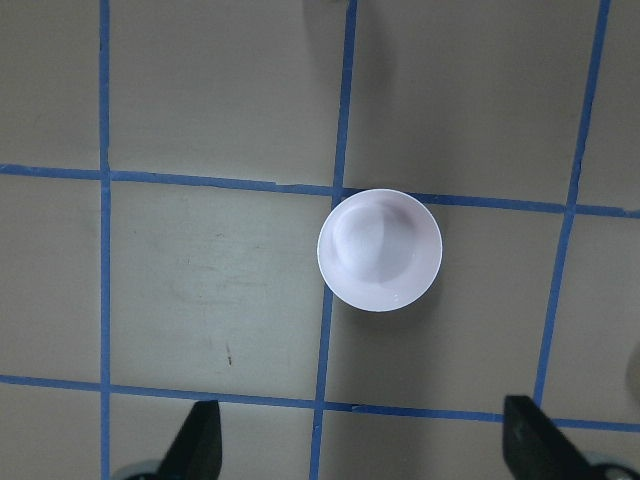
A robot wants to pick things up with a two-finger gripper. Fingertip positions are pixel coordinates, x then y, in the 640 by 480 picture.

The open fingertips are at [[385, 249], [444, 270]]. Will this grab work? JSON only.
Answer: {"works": true}

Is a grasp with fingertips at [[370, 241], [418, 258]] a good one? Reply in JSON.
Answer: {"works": false, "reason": "too_narrow"}

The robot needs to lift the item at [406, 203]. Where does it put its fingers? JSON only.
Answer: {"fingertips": [[368, 243], [445, 261]]}

